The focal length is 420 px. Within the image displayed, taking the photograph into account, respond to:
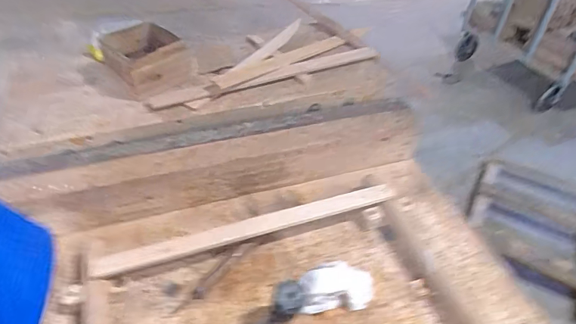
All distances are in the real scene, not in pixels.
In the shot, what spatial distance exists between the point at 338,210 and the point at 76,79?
634 millimetres

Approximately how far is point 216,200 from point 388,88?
43.0cm

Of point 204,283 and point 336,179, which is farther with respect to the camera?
point 336,179

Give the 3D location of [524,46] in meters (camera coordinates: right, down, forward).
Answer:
(1.232, -0.599, 2.195)

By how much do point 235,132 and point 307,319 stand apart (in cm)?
36.6

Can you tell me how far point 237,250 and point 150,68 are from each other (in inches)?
15.44

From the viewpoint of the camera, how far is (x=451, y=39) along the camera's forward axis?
2.578 metres

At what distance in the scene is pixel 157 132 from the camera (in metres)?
0.808

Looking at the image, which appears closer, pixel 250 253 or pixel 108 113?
pixel 250 253

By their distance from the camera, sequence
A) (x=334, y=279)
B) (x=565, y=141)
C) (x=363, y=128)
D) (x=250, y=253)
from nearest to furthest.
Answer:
1. (x=334, y=279)
2. (x=250, y=253)
3. (x=363, y=128)
4. (x=565, y=141)

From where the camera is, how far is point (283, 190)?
0.845m

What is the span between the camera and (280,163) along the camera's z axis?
2.598 feet

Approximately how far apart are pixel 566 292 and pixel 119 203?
1.545m

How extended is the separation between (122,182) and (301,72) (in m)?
0.425

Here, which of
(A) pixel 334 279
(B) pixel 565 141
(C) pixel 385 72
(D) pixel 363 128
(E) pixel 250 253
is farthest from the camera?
(B) pixel 565 141

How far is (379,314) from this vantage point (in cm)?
65.3

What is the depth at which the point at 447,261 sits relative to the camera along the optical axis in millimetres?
727

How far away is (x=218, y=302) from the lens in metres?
0.660

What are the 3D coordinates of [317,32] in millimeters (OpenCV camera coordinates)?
(73, -319, 1039)

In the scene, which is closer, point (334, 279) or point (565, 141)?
point (334, 279)

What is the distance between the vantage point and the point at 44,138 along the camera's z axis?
765mm

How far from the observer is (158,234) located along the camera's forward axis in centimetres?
76.0

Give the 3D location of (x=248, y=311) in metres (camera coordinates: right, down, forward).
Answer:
(-0.061, 0.230, 0.652)
